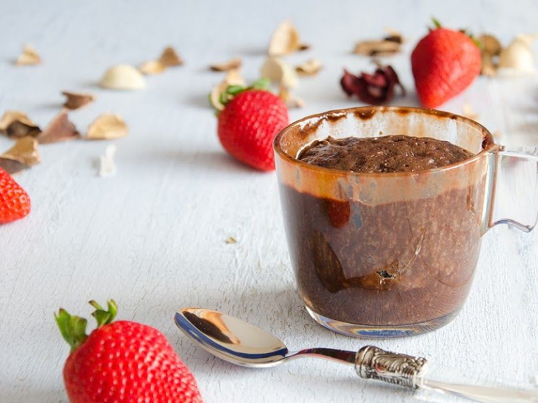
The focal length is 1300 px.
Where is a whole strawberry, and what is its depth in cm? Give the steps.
Position in the image: (251, 124)
Edge pixels: (248, 87), (254, 167)
Size in the image = sqrt((254 - 248)^2 + (167 - 87)^2) = 80 px
Actual size ≈ 3.9 cm
Depth = focal length * actual size / size in the image = 1300 * 3.9 / 80 = 63.4 cm
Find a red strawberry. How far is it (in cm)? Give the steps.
Position in the image: (444, 65)
Edge pixels: (424, 106), (459, 31)
Size in the image = sqrt((459 - 424)^2 + (106 - 31)^2) = 83 px
Actual size ≈ 4.4 cm
Depth = focal length * actual size / size in the image = 1300 * 4.4 / 83 = 68.9 cm
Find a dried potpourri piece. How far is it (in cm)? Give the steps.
Position in the image: (372, 85)
Edge pixels: (342, 85), (401, 85)
Size in the image = 401 - 342 = 59 px
Actual size ≈ 3.3 cm
Depth = focal length * actual size / size in the image = 1300 * 3.3 / 59 = 72.7 cm
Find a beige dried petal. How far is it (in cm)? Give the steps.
Position in the image: (376, 48)
Edge pixels: (353, 50), (399, 47)
Size in the image = sqrt((399 - 353)^2 + (50 - 47)^2) = 46 px
Actual size ≈ 2.9 cm
Depth = focal length * actual size / size in the image = 1300 * 2.9 / 46 = 82.0 cm
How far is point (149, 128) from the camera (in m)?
0.691
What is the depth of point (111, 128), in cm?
68.2
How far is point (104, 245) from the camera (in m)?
0.565
